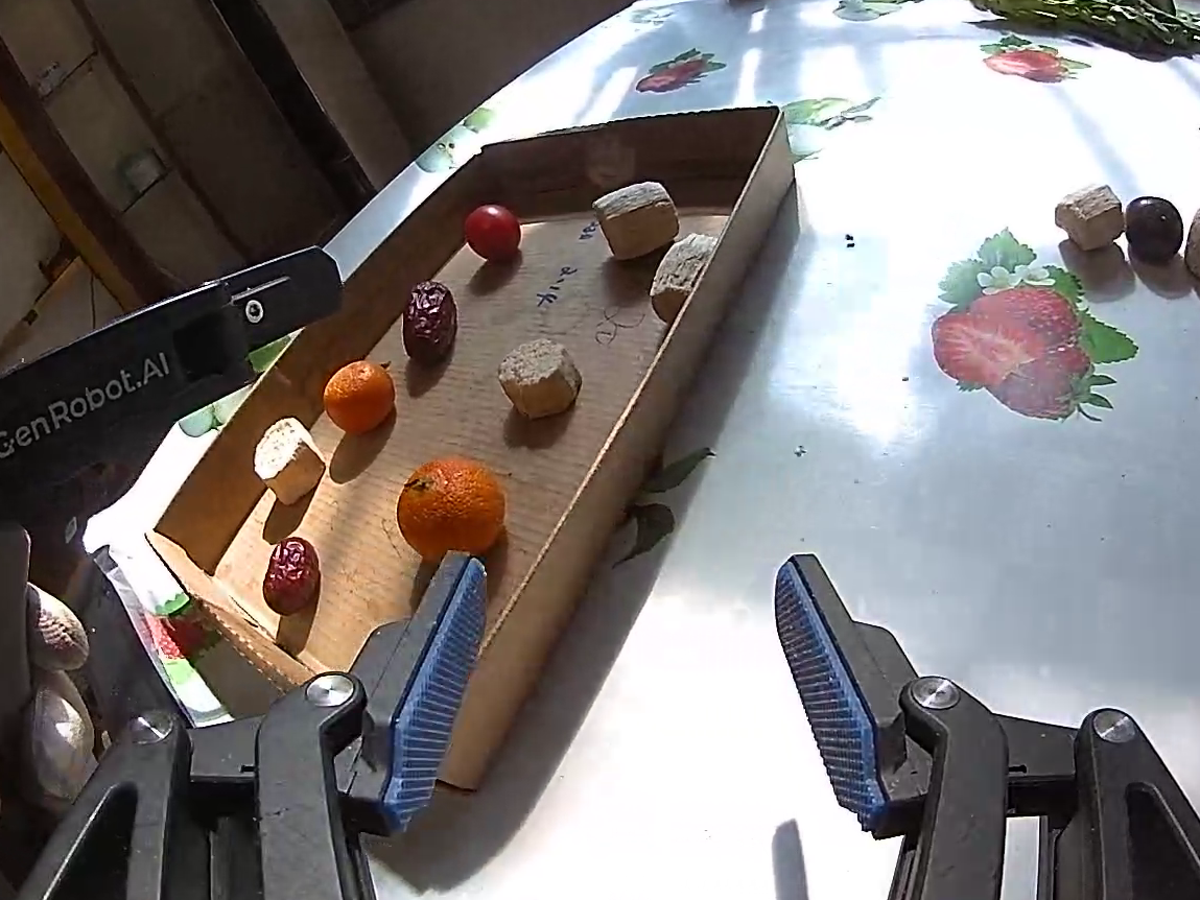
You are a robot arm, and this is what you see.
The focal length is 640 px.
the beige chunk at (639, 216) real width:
3.4 centimeters
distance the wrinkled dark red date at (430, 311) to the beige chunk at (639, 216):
10.5 centimeters
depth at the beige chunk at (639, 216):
26.8 centimeters
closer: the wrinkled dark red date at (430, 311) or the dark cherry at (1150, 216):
The dark cherry
